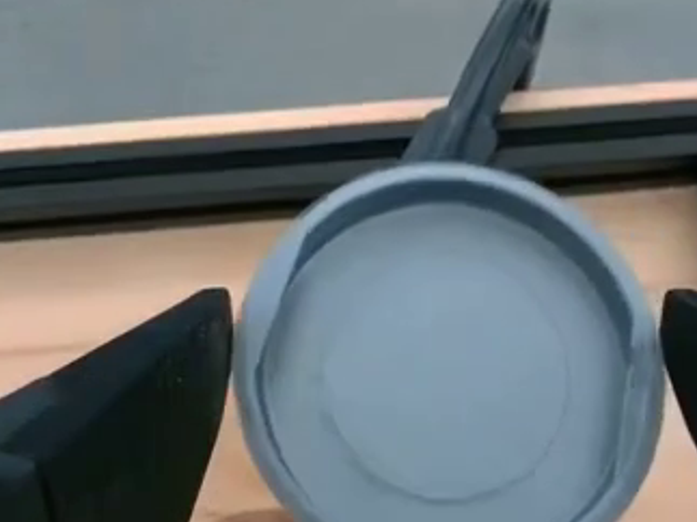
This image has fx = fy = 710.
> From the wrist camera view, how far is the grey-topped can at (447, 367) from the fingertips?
0.9 centimetres
